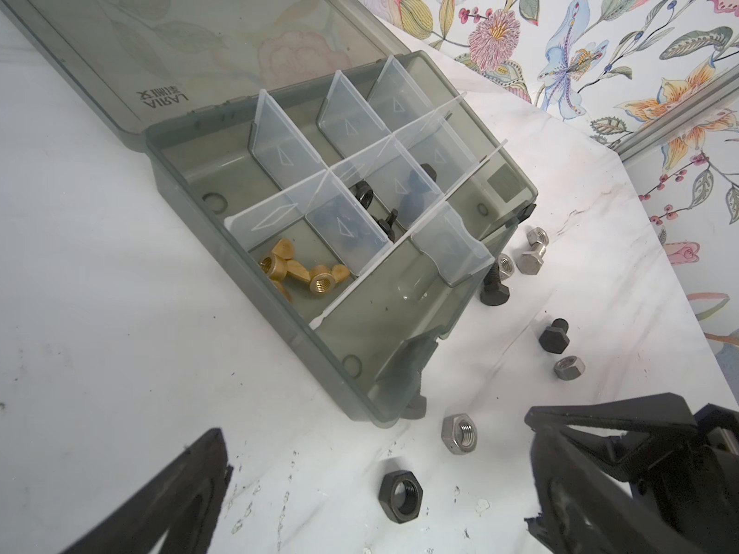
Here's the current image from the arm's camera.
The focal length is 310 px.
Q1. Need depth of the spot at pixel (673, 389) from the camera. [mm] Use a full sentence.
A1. In camera coordinates, the spot at pixel (673, 389) has a depth of 412 mm.

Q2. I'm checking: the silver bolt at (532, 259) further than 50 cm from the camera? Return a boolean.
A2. False

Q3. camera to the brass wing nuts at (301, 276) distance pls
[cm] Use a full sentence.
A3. The range from the camera to the brass wing nuts at (301, 276) is 21.0 cm.

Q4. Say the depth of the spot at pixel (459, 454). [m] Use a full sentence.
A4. The spot at pixel (459, 454) appears at a camera distance of 0.226 m.

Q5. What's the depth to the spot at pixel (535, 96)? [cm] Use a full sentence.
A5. From where the picture was taken, the spot at pixel (535, 96) is about 59.6 cm away.

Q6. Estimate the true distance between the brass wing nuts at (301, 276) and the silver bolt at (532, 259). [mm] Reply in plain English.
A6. Straight-line distance, the brass wing nuts at (301, 276) to the silver bolt at (532, 259): 259 mm.

